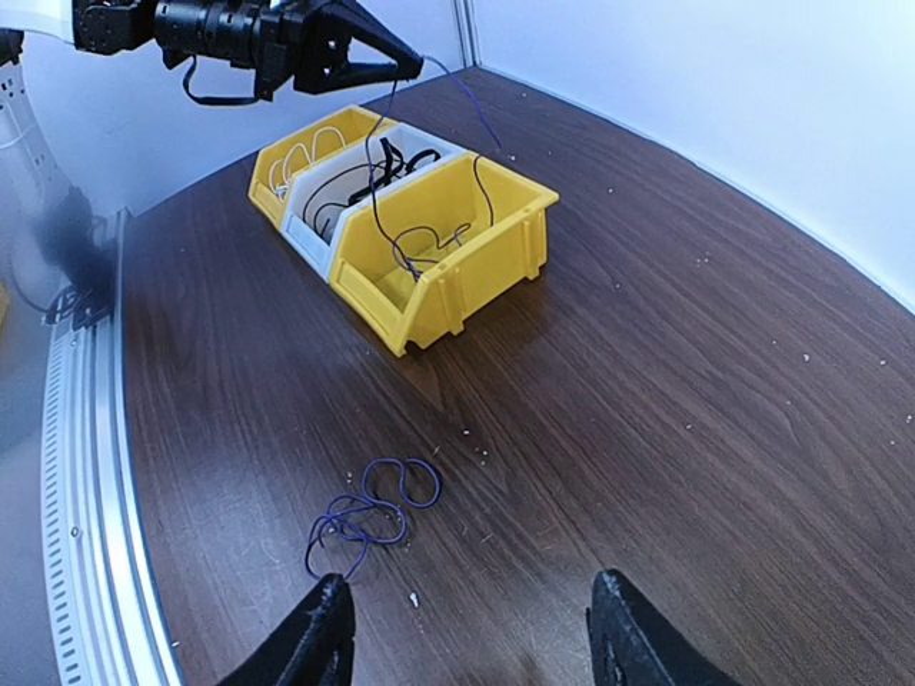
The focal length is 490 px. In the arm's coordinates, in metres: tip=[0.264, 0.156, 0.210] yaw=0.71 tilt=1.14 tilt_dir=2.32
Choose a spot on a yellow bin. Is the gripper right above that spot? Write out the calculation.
Yellow bin: pixel (468, 275)
Where the gripper would land: (508, 658)
Error right in the image ~ -0.014 m
Error up in the image ~ 0.265 m
Image right, in the arm's axes = (cos(yaw), sin(yaw)) = (cos(0.71), sin(0.71)) = (0.758, 0.652)
Image up, in the arm's axes = (-sin(yaw), cos(yaw)) = (-0.652, 0.758)
Move = error right * image right + error up * image up = -0.014 * (0.758, 0.652) + 0.265 * (-0.652, 0.758) = (-0.183, 0.192) m
New position = tip + move = (0.264, 0.156) + (-0.183, 0.192) = (0.081, 0.348) m
Distance to move = sqrt((-0.183)**2 + 0.192**2) = 0.265 m
Lined up (within 0.02 m)? 0.265 >= 0.02, so no
